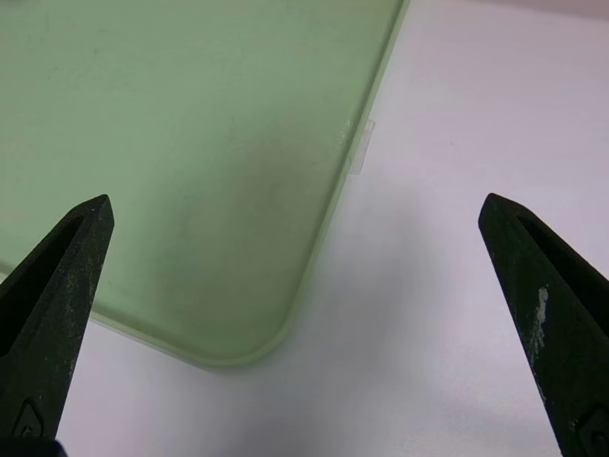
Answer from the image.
In this photo, of the spot at pixel (227, 69) and the spot at pixel (72, 415), the one closer to the camera is the spot at pixel (72, 415).
In this photo, of the spot at pixel (27, 357) and the spot at pixel (428, 179), the one closer to the camera is the spot at pixel (27, 357).
In this photo, of the spot at pixel (176, 381) and the spot at pixel (356, 38), the one closer to the camera is the spot at pixel (176, 381).
The z-distance from the camera to the spot at pixel (182, 337) is 22 cm.
